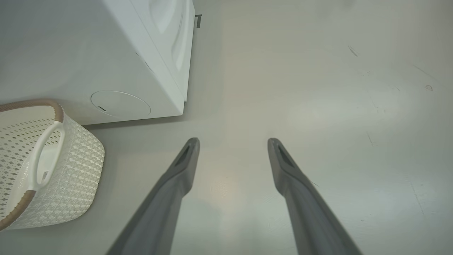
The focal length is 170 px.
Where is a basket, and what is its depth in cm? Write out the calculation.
Location: (74, 163)
Edges: (52, 100), (52, 224)
Size in the image = 224 - 100 = 124 px
Real size ≈ 22.5 cm
Depth = focal length * real size / size in the image = 170 * 22.5 / 124 = 30.8 cm
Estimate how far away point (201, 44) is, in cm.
57.6
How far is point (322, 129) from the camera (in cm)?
37.7
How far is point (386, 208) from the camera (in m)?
0.292
